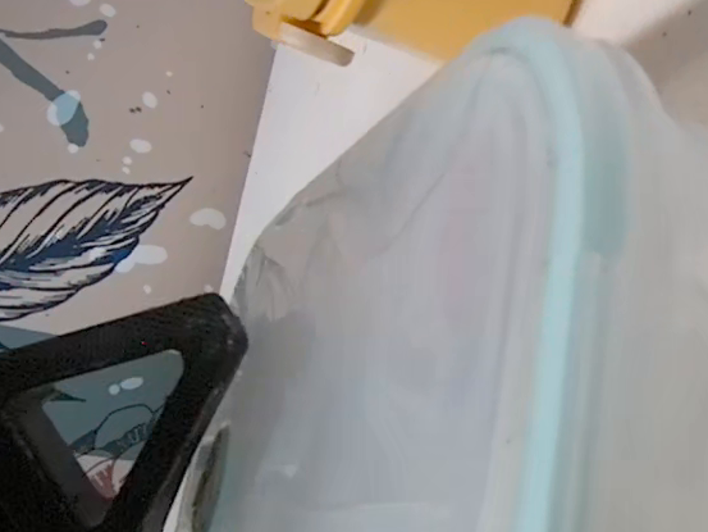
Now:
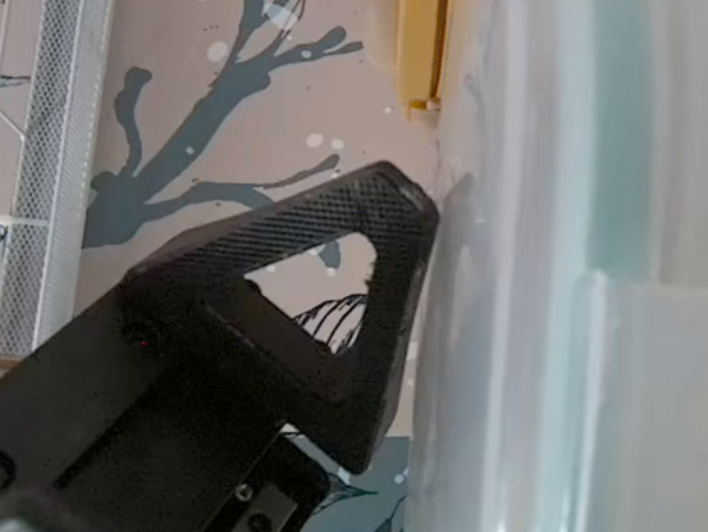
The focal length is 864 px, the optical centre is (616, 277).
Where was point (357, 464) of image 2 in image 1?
moved
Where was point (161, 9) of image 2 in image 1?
out of view
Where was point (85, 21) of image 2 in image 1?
out of view
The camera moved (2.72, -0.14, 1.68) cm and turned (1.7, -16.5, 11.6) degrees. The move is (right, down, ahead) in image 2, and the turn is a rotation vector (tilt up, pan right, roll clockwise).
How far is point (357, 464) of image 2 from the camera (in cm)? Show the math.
Same point in image 1: it moved, so can't triangulate
Estimated depth ≈ 19.4 cm
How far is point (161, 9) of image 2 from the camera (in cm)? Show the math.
Same point in image 1: out of view, so can't triangulate
Estimated depth ≈ 79.4 cm
